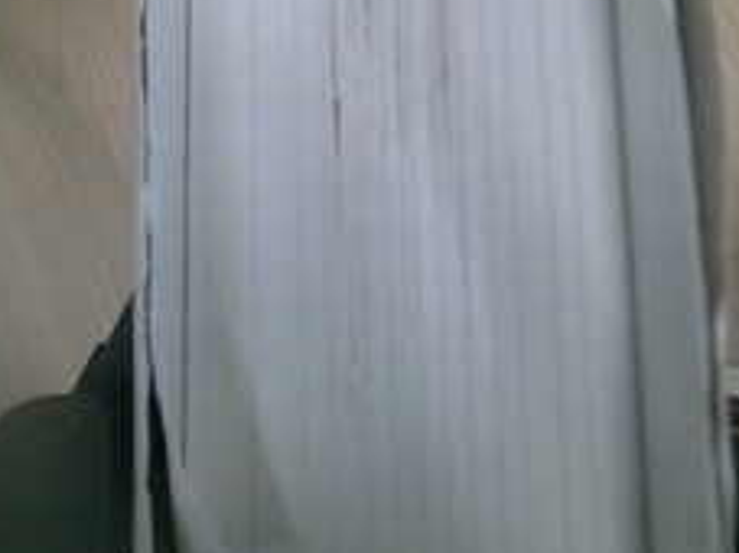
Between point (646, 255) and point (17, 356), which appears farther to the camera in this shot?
point (17, 356)

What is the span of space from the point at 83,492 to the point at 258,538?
1.7 cm

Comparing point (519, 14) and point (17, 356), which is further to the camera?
point (17, 356)

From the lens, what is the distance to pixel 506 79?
0.226ft

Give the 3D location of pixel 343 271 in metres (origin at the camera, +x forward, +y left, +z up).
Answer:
(0.068, 0.003, 0.000)

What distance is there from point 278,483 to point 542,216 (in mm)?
35

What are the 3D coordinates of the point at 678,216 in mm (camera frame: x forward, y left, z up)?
(67, -27, 5)

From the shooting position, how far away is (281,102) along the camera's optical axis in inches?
2.69

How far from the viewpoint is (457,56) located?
2.72 inches

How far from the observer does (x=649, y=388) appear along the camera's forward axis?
2.66 inches

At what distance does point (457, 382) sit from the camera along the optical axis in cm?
6.7

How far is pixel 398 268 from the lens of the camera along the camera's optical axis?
0.068m

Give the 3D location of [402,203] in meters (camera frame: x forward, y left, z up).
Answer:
(0.068, -0.003, 0.007)

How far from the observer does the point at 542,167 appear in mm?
69

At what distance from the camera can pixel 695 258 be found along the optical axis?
0.066 metres

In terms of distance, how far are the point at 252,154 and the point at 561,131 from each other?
0.096ft

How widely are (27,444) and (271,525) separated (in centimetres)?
2.6

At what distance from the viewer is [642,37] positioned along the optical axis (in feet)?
0.227
